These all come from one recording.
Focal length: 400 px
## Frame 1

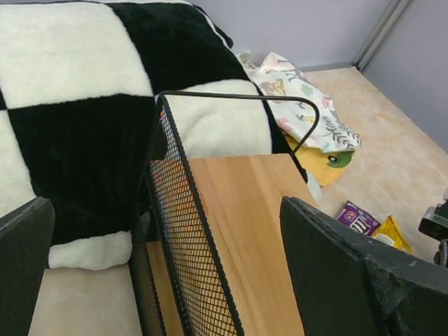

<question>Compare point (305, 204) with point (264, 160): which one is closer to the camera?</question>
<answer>Going with point (305, 204).</answer>
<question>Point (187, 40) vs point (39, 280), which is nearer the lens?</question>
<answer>It looks like point (39, 280) is nearer.</answer>
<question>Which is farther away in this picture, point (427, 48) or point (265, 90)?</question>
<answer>My answer is point (427, 48).</answer>
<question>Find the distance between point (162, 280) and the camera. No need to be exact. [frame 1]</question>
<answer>Point (162, 280) sits about 14 inches away.</answer>
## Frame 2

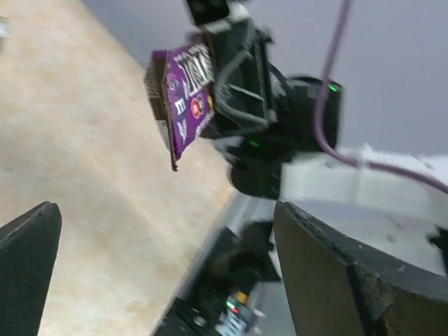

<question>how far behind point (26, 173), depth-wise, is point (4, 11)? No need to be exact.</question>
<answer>It's 4 inches deeper.</answer>
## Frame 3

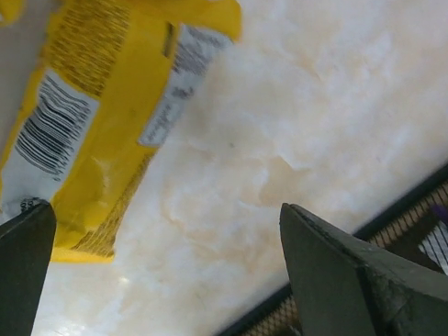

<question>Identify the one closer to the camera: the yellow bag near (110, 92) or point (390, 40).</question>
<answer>The closer one is the yellow bag near (110, 92).</answer>
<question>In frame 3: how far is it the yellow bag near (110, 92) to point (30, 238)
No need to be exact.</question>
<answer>Somewhere around 2 inches.</answer>
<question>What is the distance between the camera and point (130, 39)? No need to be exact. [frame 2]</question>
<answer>Estimated at 31 inches.</answer>
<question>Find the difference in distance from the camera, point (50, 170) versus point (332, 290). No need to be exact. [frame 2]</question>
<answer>Something like 17 inches.</answer>
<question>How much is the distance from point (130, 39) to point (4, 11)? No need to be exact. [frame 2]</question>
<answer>It's about 10 inches.</answer>
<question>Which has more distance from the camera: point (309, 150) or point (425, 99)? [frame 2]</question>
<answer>Point (425, 99) sits farther back.</answer>
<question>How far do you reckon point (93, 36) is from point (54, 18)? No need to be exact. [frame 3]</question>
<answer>1 inch</answer>
